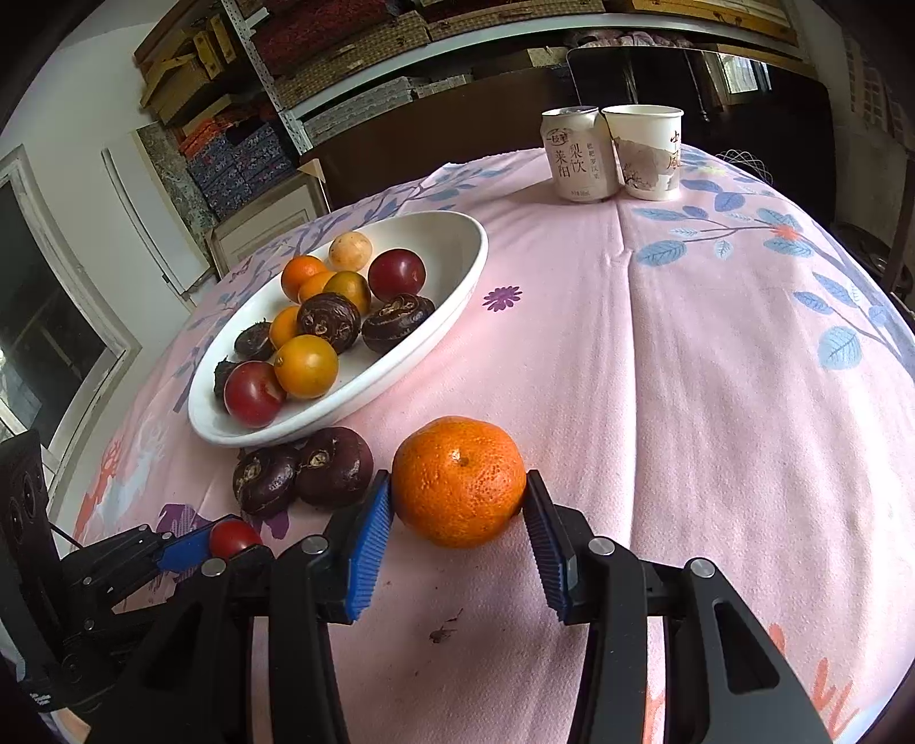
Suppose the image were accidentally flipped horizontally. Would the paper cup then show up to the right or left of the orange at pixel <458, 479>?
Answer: left
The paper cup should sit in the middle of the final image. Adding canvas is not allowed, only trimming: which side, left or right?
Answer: left
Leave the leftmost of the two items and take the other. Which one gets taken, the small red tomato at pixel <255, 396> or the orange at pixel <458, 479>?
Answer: the orange
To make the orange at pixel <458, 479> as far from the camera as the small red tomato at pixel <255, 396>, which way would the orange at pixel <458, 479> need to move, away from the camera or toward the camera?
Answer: away from the camera
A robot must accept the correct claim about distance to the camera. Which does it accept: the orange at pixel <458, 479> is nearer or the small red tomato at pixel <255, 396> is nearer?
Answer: the orange is nearer
